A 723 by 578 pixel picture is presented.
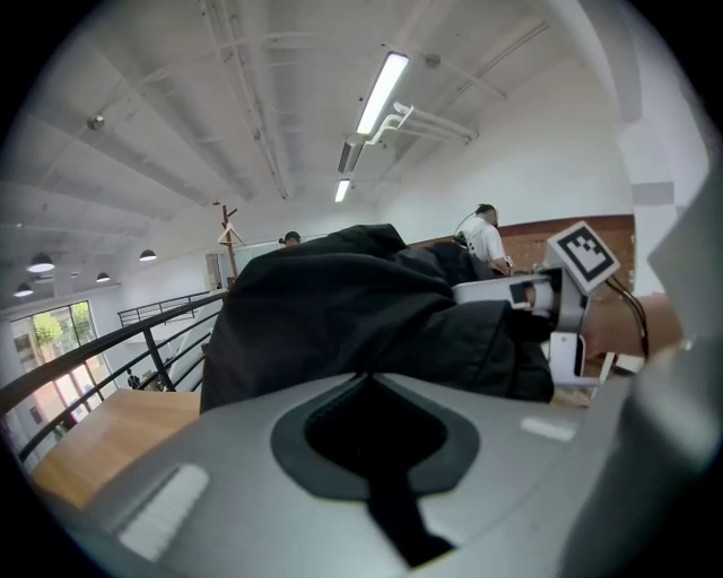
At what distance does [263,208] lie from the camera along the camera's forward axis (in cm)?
447.5

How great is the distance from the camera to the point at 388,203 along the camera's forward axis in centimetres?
485.4

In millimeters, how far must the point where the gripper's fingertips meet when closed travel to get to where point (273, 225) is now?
5776

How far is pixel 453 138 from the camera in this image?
5.976ft

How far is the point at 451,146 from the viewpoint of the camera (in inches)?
86.26

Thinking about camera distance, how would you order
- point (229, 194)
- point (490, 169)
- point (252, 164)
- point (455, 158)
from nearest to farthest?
1. point (490, 169)
2. point (455, 158)
3. point (252, 164)
4. point (229, 194)

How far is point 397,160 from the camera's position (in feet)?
10.110

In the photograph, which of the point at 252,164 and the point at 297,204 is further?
the point at 297,204

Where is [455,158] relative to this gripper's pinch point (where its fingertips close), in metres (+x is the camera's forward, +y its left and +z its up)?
(2.115, -1.474, 2.199)

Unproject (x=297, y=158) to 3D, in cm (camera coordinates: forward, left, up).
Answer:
(291.5, 143.4, 270.9)

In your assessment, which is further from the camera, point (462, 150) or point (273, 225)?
point (273, 225)

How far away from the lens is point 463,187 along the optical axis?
91.46 inches

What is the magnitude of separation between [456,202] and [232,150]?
4246 mm

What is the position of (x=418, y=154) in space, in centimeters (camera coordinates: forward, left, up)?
(281.5, -104.6, 268.5)

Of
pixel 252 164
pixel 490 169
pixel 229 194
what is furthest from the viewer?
pixel 229 194

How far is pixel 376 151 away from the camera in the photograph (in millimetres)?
2258

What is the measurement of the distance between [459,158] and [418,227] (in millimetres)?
1770

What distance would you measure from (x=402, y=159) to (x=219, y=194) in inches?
190.06

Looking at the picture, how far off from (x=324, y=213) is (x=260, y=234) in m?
2.123

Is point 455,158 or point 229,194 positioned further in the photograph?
point 229,194

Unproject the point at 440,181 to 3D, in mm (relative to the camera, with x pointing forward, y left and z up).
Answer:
(2745, -1383, 2007)

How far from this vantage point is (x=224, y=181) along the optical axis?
293.9cm

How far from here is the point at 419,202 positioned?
348.8cm

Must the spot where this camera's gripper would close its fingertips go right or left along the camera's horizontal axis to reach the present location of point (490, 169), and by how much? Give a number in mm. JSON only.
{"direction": "right", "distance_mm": 1714}

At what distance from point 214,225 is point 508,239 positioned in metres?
7.060

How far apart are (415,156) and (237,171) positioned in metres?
3.886
